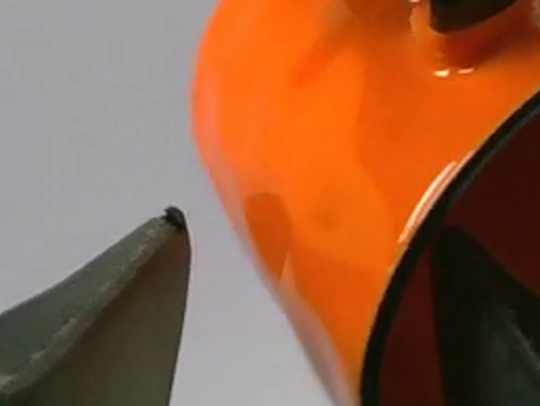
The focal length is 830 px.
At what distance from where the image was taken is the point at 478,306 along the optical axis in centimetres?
10.2

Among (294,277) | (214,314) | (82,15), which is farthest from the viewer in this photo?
(214,314)

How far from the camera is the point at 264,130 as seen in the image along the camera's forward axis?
0.408ft

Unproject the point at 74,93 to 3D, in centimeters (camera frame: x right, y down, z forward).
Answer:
(-14.9, -8.4, 63.7)

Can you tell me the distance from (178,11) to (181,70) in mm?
46

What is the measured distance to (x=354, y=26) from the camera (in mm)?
116

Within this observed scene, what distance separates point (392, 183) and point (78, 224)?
1.897 ft

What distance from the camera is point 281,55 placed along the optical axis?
12.5 cm

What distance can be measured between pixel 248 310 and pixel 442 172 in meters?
0.602

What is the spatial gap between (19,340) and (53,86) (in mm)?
567

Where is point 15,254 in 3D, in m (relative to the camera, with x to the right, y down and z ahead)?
(-0.194, 0.038, 0.650)

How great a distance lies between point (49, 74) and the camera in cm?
63.2

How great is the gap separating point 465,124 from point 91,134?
1.884 ft

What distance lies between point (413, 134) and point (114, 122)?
56.6cm

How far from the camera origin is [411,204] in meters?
0.097

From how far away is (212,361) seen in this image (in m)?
0.689

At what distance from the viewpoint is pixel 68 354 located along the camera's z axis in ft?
0.292

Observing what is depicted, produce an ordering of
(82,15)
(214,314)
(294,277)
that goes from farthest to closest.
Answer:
(214,314) > (82,15) > (294,277)

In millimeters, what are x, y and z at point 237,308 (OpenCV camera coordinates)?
(-26, 85, 686)

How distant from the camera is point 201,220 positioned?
670 millimetres

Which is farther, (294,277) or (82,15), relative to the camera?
(82,15)

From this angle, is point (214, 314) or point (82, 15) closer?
point (82, 15)
